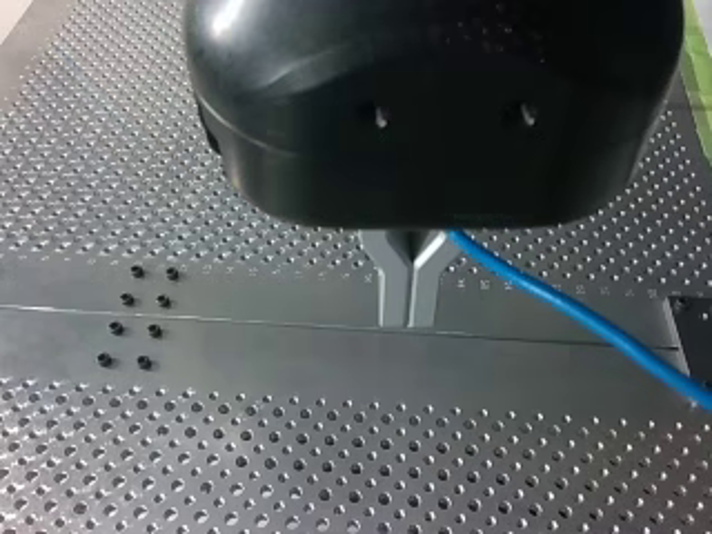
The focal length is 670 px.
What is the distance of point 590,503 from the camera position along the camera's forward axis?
450 millimetres

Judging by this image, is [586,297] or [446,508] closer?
[446,508]

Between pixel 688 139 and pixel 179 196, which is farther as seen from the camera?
pixel 688 139

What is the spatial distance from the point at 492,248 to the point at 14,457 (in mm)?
412

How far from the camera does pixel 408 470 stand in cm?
46.3

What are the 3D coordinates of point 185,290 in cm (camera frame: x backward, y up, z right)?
(-56.6, -2.0, -14.3)

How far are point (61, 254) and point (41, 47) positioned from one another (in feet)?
1.134

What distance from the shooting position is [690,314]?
1.811 feet

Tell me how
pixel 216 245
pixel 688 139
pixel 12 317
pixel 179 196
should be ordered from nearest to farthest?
pixel 12 317
pixel 216 245
pixel 179 196
pixel 688 139

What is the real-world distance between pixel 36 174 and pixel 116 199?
9.0 cm

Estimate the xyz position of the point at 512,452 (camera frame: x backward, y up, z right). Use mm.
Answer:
(-473, -131, 111)

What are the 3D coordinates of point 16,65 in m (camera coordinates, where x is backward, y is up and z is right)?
(-0.779, 0.229, -0.386)

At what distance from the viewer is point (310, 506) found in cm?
44.5

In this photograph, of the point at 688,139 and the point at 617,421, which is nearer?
the point at 617,421

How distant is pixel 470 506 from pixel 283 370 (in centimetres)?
16.9

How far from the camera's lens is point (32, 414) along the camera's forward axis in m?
0.487

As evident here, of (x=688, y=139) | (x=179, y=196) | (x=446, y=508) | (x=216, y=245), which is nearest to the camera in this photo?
(x=446, y=508)

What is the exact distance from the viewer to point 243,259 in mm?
593

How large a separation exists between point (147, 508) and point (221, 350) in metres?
0.130

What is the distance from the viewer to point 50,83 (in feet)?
2.487

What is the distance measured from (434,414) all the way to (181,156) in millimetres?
370

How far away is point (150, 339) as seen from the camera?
533 millimetres

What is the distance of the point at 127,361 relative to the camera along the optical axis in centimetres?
51.9
